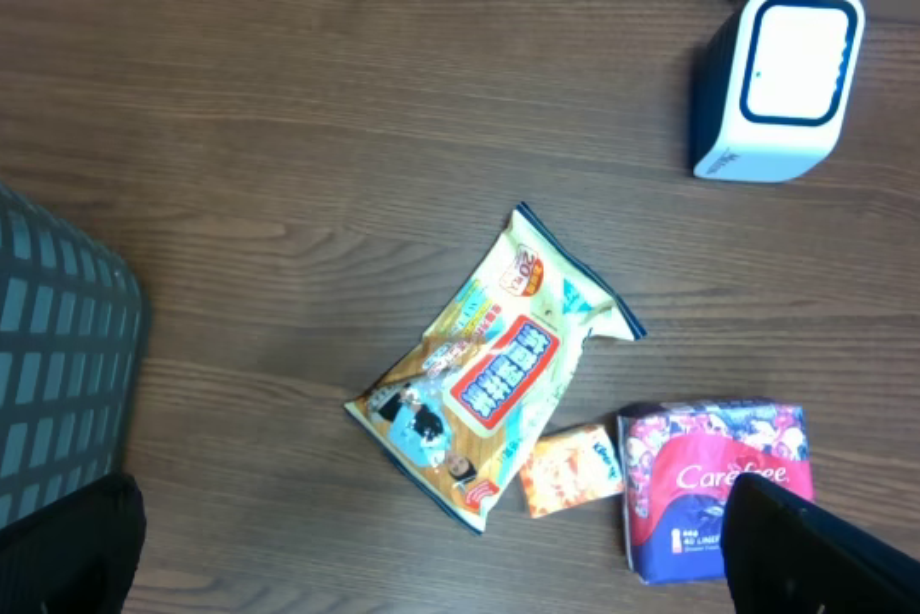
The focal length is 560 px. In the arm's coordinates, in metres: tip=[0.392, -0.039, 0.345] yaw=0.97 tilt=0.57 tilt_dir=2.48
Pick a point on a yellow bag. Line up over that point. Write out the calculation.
Yellow bag: at (457, 410)
Where the gripper would land: (404, 403)
Gap right in the image ≈ 0.039 m
Gap up in the image ≈ -0.006 m
Image right, in the arm's axes = (cos(yaw), sin(yaw)) = (cos(0.97), sin(0.97)) = (0.565, 0.825)
Image up, in the arm's axes = (-sin(yaw), cos(yaw)) = (-0.825, 0.565)
Move = gap right · image right + gap up · image up = 0.039 · (0.565, 0.825) + (-0.006) · (-0.825, 0.565) = (0.027, 0.029) m
Target = tip + move = (0.392, -0.039) + (0.027, 0.029) = (0.419, -0.010) m
Distance to move = √(0.027² + 0.029²) = 0.040 m
Lined up already (within 0.02 m)? 0.040 ≥ 0.02, so no
